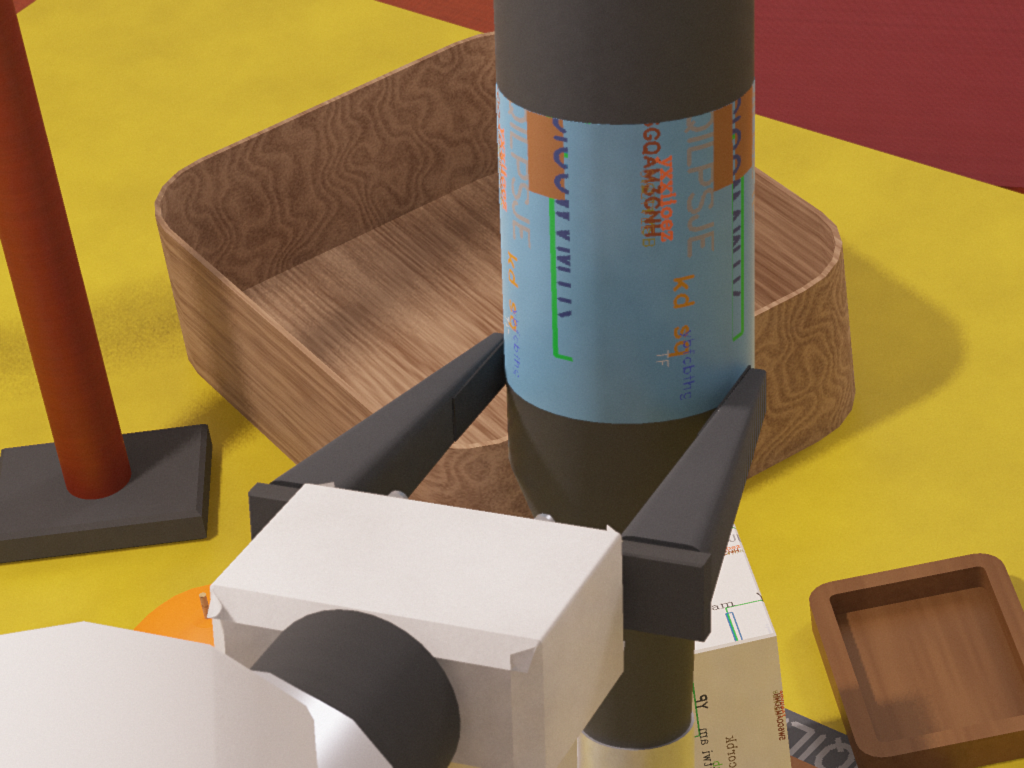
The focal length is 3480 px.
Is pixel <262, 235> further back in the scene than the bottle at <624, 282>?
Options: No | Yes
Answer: Yes
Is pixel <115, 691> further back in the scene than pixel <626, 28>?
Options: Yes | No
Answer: No
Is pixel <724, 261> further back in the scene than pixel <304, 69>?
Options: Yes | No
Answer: No
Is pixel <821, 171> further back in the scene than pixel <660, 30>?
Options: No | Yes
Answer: Yes
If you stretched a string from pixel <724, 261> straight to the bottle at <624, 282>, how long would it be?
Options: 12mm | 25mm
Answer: 25mm
